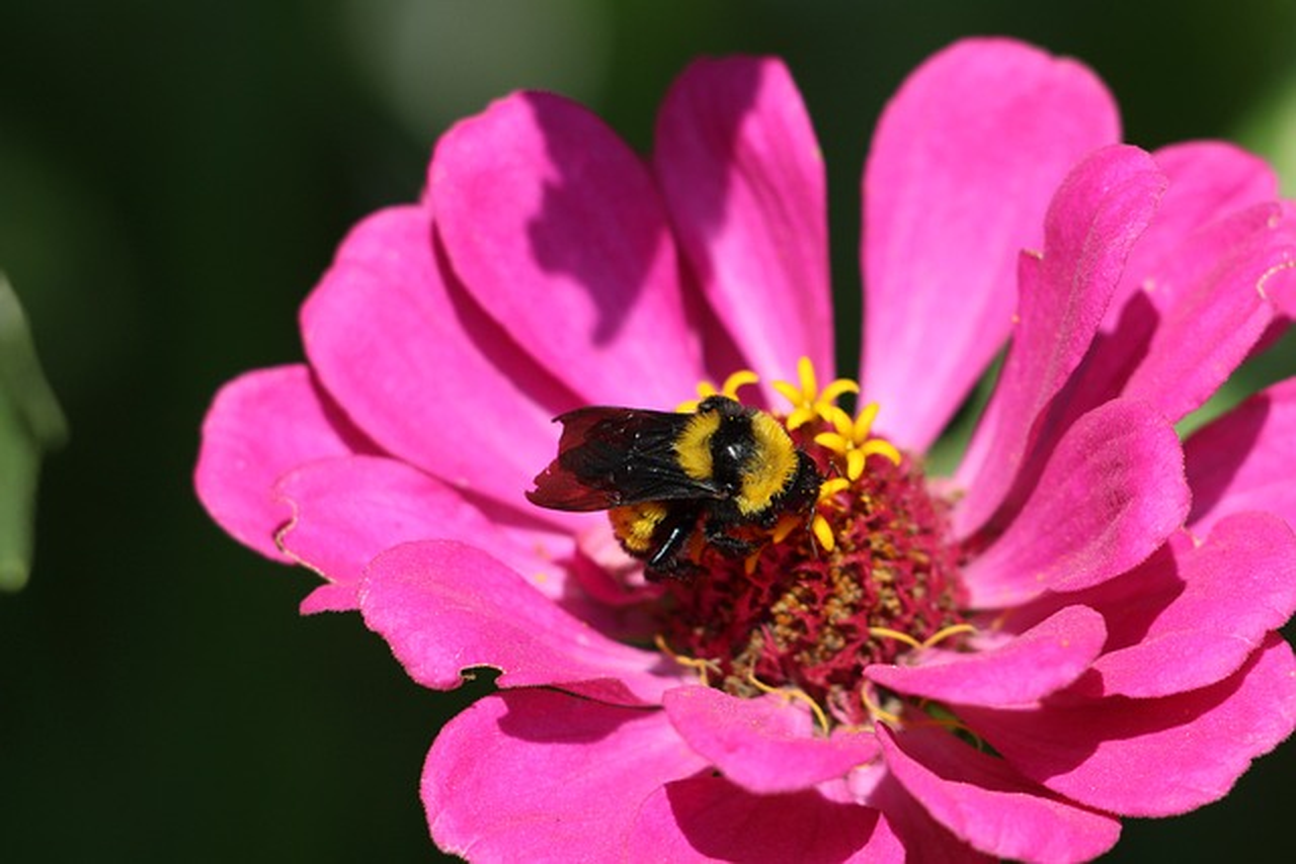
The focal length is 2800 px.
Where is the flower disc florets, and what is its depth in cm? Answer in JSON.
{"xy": [825, 575], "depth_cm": 18.6}
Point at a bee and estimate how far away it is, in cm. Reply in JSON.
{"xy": [679, 478], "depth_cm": 17.6}
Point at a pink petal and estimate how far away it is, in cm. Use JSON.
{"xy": [962, 217], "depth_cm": 20.1}
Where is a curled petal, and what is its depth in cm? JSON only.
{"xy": [1056, 316], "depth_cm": 17.9}
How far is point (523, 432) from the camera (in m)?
0.198
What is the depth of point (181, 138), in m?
0.219
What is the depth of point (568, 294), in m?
0.199
